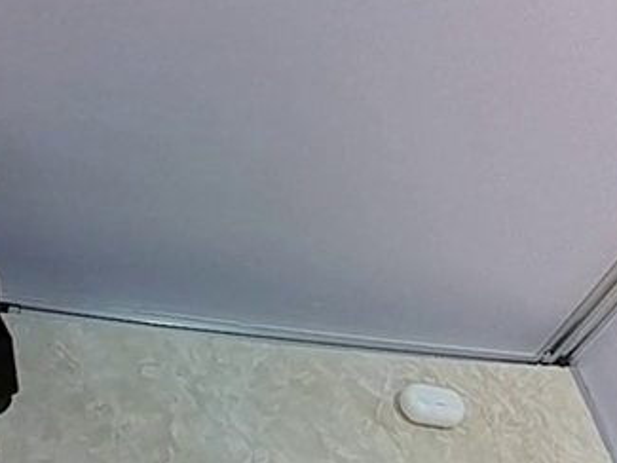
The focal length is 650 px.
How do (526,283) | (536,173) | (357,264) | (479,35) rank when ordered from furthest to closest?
(526,283) > (357,264) > (536,173) > (479,35)

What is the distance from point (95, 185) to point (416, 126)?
270 mm

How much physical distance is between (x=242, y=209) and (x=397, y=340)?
0.835ft

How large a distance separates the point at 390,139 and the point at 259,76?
0.415 feet

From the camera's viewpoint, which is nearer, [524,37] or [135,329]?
[524,37]

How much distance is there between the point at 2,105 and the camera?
446mm

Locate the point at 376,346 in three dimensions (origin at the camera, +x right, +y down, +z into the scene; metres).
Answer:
(0.076, 0.126, 0.705)

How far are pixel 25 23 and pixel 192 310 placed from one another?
0.327m

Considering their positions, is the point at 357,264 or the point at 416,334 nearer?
the point at 357,264

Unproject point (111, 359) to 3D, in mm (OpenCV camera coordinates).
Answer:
(-160, 104, 503)

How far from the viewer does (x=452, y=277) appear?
0.669 m

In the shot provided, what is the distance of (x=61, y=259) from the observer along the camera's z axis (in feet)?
1.823

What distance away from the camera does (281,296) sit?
64.1cm

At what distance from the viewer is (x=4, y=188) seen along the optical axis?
0.496 metres

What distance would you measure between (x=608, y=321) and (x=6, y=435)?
2.165ft

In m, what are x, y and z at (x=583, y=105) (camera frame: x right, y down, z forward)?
(0.249, -0.116, 0.545)

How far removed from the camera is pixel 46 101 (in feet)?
1.489

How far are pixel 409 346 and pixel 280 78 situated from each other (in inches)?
13.63

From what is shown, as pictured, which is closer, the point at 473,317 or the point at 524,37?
the point at 524,37

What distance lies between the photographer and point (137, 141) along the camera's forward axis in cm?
49.3

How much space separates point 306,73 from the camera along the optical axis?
1.585 feet

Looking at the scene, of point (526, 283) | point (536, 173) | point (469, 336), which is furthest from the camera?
point (469, 336)

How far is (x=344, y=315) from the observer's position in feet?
2.225
